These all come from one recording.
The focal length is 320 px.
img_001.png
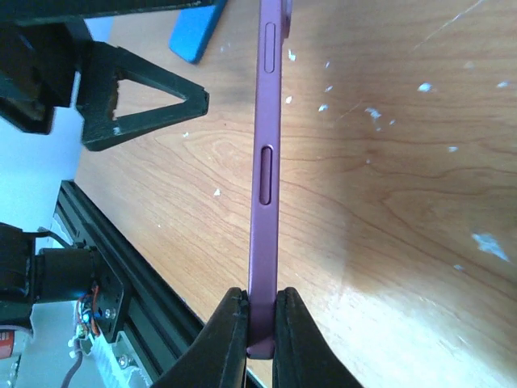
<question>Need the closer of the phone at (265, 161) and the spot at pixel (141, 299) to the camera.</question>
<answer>the phone at (265, 161)</answer>
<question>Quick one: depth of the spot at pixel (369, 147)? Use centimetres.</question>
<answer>about 16.3cm</answer>
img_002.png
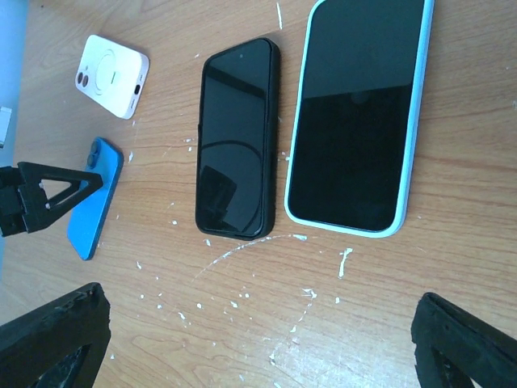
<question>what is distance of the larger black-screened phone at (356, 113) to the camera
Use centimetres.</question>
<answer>about 18.8cm</answer>
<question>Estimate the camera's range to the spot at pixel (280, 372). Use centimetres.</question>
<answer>about 22.0cm</answer>
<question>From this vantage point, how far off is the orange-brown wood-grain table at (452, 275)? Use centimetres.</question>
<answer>about 16.3cm</answer>
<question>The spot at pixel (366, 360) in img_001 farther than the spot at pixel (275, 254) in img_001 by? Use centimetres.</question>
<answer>about 6.7cm</answer>
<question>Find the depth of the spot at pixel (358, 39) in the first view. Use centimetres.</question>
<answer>about 17.7cm</answer>
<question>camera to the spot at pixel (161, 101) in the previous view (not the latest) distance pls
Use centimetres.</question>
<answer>about 34.9cm</answer>
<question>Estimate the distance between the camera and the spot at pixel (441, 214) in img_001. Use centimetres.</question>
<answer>about 13.5cm</answer>
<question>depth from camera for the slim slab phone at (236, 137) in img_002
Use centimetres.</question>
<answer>about 24.4cm</answer>
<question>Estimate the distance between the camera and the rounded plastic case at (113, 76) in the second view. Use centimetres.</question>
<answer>about 36.9cm</answer>
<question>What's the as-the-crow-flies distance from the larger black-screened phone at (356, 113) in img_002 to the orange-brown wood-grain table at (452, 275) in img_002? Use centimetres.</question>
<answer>about 10.3cm</answer>
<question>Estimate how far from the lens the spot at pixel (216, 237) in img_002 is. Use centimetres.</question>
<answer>about 26.6cm</answer>
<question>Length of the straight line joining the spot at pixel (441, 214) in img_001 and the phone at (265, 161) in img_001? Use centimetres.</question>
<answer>about 9.3cm</answer>
